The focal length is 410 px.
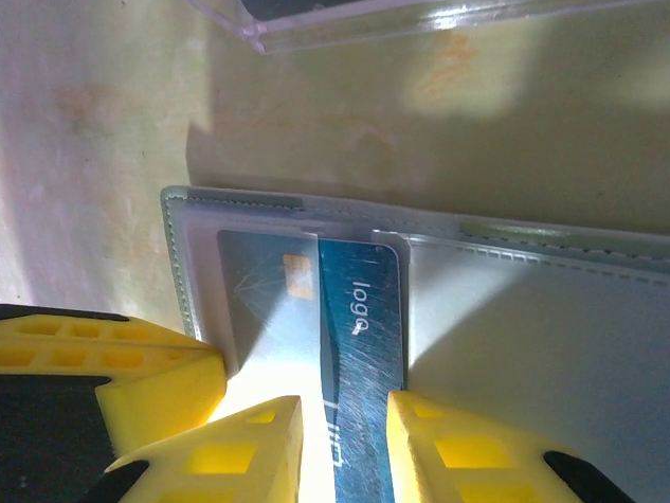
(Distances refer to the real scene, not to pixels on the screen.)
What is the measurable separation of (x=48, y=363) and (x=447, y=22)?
0.383 feet

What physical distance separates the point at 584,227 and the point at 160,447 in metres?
0.079

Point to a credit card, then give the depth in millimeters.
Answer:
[361,316], 94 millimeters

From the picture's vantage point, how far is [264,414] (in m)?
0.080

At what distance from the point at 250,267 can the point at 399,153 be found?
0.051 meters

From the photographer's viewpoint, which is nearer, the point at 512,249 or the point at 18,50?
the point at 512,249

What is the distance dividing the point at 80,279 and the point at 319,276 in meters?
0.189

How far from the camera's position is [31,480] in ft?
0.297

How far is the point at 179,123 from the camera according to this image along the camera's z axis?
5.14 inches

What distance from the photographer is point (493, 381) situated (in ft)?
0.275

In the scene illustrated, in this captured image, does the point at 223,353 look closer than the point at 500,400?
No

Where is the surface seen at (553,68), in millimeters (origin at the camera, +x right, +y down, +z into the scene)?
(35, -29, 64)

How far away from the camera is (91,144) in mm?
174

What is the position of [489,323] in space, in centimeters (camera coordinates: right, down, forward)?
(3.0, 1.4, 8.0)

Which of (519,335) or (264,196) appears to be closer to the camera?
(519,335)

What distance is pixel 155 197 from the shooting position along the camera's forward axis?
0.500ft

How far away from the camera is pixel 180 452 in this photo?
6.6 cm

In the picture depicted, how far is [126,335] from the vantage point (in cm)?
12.6
